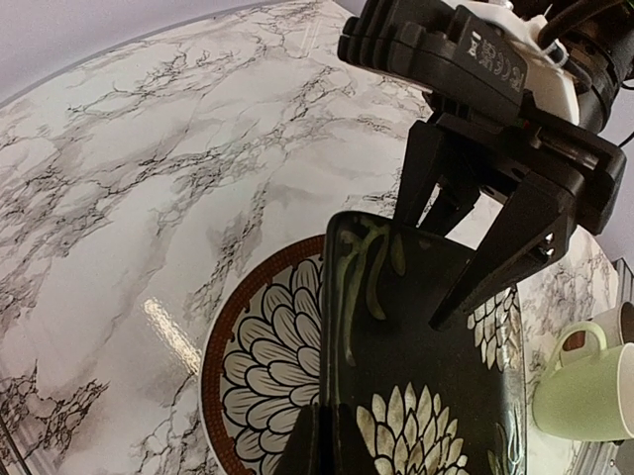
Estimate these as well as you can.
Tell me how far it is between the point at 77,353 and the point at 420,138. I need it in cm.
24.4
In three-dimensional space, how far apart are the point at 96,314 and the point at 316,259? I need it in cm.
15.9
Give the depth of the point at 529,205 relative to the camera. I need it in cm.
10.6
Is it more than 10 cm from the camera to the point at 316,259? Return a boolean.
true
